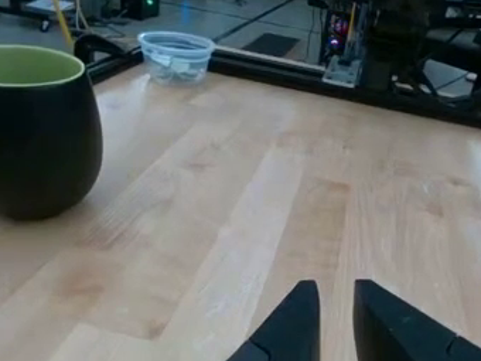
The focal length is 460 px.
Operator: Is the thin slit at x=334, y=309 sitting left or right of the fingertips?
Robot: Right!
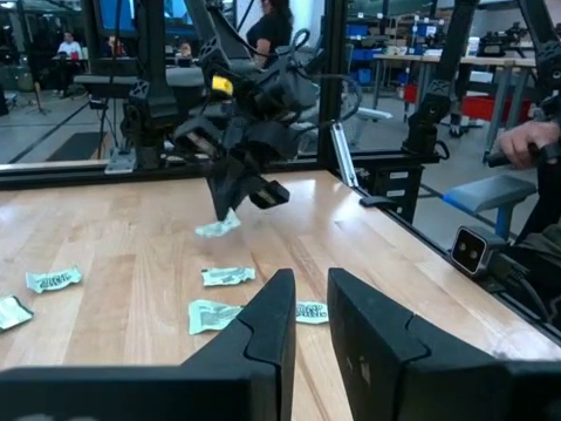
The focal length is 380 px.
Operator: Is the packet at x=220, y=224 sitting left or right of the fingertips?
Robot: Left!
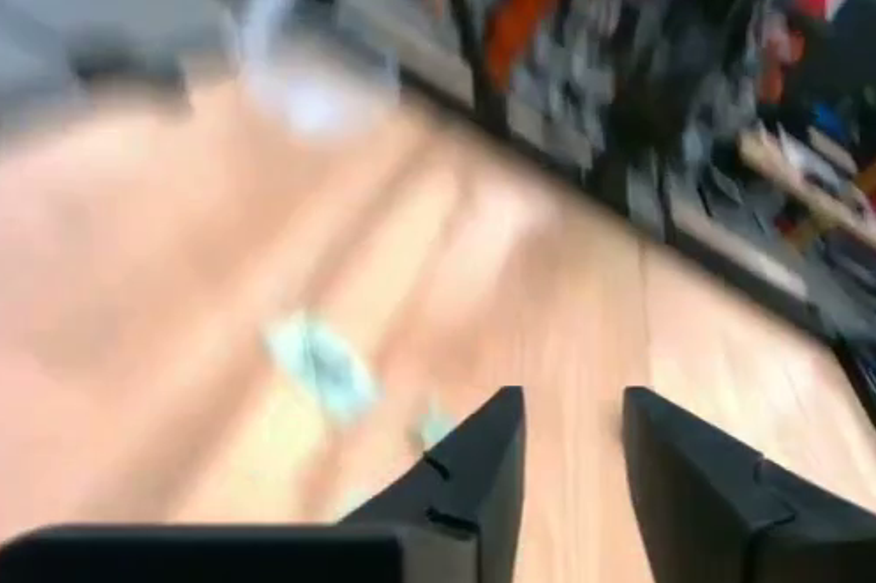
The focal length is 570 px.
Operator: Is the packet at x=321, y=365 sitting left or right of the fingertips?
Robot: Left!
